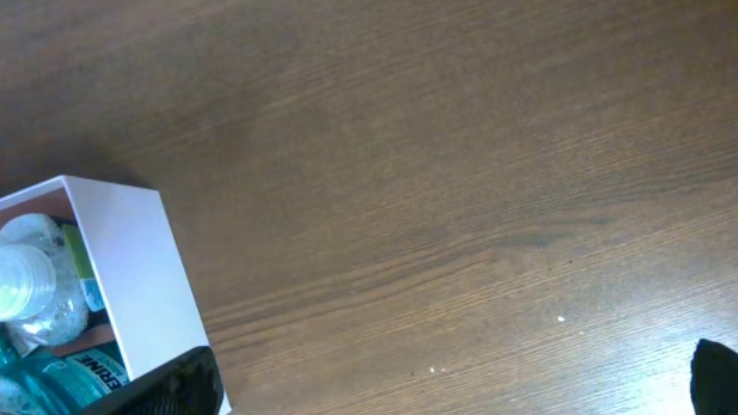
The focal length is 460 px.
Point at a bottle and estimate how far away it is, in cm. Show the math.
Pixel: (41, 304)
Edge pixels: (47, 215), (47, 345)
Apparent span = 345 - 215 = 130 px
Real span ≈ 7.7 cm
Distance from the camera = focal length * real span / apparent span = 460 * 7.7 / 130 = 27.2 cm
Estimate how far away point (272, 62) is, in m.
0.381
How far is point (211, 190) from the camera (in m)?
0.374
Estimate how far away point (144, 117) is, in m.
0.382
